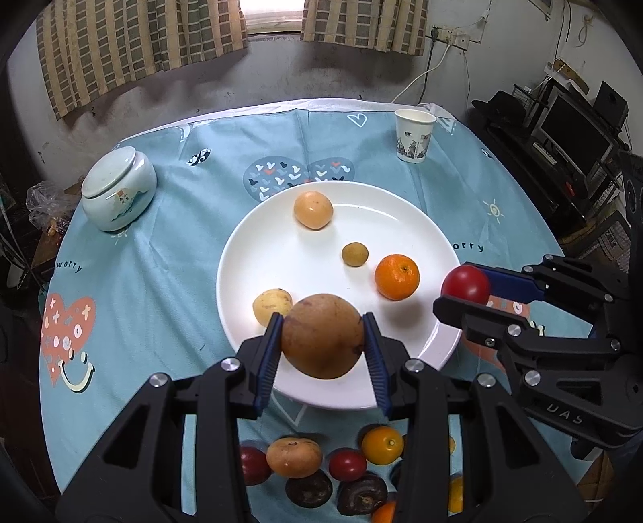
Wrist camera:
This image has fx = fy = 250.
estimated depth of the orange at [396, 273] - 22.5 centimeters
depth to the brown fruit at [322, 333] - 10.0 centimeters
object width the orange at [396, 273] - 4.4 centimeters
